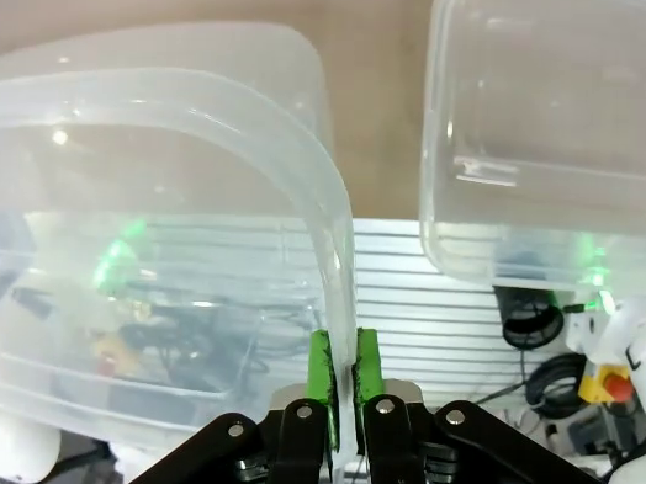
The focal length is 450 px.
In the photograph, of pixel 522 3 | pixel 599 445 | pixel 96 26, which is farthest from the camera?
pixel 599 445

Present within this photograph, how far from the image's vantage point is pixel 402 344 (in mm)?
692

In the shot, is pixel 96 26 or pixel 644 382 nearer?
pixel 96 26

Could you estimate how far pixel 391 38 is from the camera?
0.303 metres

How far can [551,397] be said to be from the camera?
2.306 ft

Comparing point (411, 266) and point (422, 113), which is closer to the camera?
point (422, 113)

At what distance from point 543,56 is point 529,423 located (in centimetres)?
70.7

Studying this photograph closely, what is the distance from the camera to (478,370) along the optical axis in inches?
27.79

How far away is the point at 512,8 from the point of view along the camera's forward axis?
272 millimetres

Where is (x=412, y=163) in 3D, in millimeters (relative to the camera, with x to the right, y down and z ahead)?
(73, -65, 359)

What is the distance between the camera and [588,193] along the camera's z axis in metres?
0.346

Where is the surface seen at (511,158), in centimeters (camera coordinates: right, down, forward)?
(15.4, -7.0, 34.2)

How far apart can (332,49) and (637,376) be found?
47.5 centimetres

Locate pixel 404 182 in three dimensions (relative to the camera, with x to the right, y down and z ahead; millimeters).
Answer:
(69, -50, 371)

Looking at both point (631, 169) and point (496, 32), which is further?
point (631, 169)

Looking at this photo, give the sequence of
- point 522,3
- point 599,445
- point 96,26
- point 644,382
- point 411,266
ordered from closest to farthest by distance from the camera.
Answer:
point 522,3, point 96,26, point 644,382, point 411,266, point 599,445

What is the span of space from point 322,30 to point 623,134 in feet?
0.851

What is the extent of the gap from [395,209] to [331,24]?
0.550 ft

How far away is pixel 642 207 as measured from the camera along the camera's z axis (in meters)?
0.342

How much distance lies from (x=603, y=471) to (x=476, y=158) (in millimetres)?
730

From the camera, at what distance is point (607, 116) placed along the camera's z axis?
30.4 cm

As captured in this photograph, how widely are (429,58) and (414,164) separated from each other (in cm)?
9.1

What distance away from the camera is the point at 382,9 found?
0.954ft
